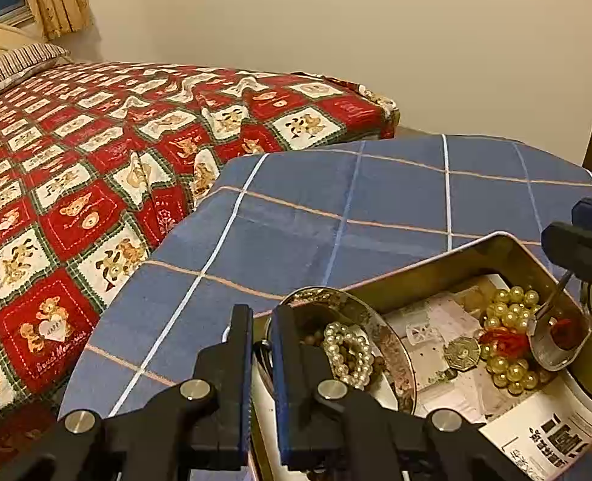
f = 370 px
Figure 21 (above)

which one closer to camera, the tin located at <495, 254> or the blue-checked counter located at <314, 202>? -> tin
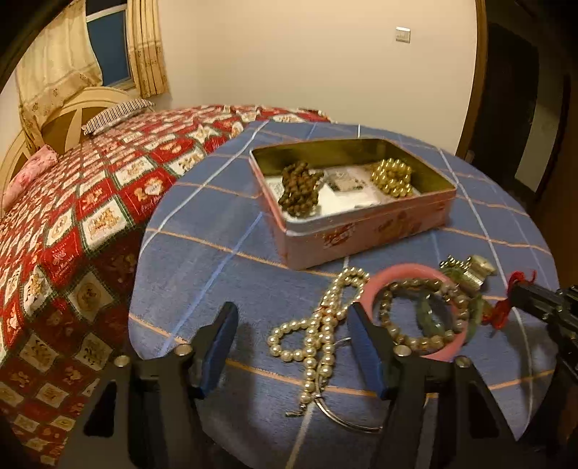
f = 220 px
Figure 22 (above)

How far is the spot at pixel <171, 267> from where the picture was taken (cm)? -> 16.5
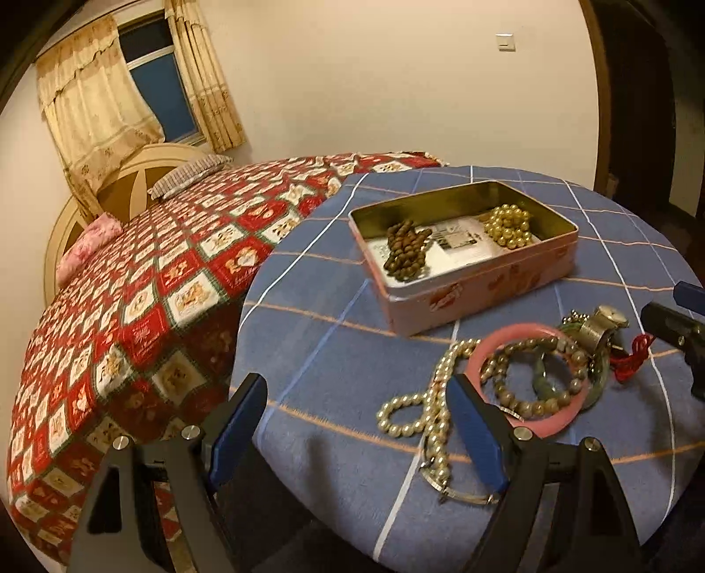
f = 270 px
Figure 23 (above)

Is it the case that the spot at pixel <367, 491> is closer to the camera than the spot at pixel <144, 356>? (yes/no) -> yes
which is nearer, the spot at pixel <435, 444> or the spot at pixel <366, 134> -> spot at pixel <435, 444>
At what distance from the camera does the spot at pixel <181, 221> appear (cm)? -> 70.7
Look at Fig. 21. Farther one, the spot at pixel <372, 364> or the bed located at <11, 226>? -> bed located at <11, 226>
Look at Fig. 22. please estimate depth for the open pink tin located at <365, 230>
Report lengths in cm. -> 17.1
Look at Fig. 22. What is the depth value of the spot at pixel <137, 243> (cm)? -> 28.8
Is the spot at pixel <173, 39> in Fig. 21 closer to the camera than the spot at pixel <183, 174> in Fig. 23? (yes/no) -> no
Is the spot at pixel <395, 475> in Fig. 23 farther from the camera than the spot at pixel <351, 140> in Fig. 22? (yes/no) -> no
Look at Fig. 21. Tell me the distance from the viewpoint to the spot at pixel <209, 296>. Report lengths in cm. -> 26.8
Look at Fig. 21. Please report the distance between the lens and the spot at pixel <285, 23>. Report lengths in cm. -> 148.3
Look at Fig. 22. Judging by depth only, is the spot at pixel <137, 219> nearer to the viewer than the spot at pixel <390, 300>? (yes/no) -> no
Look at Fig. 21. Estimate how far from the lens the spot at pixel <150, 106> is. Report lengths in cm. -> 59.7
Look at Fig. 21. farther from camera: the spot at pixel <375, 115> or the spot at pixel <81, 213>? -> spot at pixel <375, 115>
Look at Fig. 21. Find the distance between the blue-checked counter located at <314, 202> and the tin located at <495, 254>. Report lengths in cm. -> 16.2
